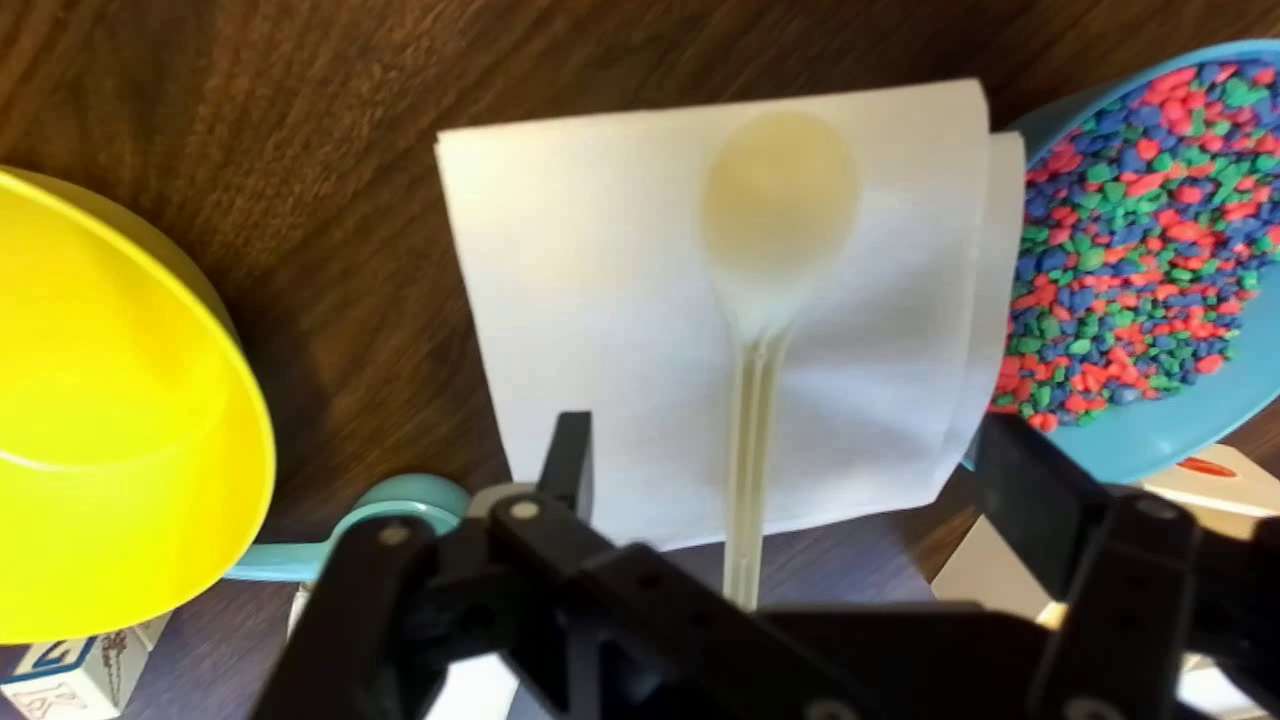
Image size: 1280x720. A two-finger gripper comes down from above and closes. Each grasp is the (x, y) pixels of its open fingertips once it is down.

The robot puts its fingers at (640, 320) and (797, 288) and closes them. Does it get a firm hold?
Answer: No

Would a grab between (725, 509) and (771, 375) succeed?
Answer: No

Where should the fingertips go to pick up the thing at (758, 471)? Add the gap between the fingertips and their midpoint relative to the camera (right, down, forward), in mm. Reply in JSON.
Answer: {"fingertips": [[693, 463], [798, 447]], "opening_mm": 28, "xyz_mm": [26, 24, 189]}

